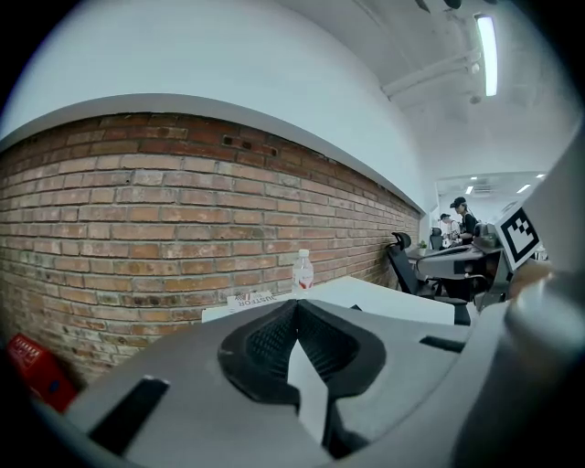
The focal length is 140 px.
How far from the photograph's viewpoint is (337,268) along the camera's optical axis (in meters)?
0.794

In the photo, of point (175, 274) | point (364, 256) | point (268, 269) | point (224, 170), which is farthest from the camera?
point (364, 256)

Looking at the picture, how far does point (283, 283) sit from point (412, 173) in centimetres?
198.7

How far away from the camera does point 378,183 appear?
971 mm

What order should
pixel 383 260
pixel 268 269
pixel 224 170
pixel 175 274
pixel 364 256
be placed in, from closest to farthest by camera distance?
pixel 175 274 → pixel 224 170 → pixel 268 269 → pixel 364 256 → pixel 383 260

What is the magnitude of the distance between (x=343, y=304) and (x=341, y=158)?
2.342 ft

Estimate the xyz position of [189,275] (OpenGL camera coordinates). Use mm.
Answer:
(-357, -146, -401)

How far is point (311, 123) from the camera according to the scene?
0.476 metres

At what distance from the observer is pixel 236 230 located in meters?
0.487

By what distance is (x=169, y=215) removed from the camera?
363 mm

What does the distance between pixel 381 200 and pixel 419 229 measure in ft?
6.394

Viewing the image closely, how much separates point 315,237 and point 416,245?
236.5 cm

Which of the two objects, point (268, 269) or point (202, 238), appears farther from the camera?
point (268, 269)

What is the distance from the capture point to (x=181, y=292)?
15.06 inches

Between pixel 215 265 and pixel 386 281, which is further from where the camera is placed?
pixel 386 281

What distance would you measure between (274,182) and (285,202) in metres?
0.098

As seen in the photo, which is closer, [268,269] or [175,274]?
[175,274]

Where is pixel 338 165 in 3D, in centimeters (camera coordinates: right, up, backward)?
(27.4, 41.0, -77.4)

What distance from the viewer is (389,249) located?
3.290ft

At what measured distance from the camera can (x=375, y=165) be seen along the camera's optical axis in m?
0.761

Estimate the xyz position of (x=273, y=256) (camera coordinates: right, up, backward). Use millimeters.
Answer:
(-83, -97, -570)

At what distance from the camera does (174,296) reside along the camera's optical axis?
36.8 centimetres

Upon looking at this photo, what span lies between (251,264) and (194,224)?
256 millimetres
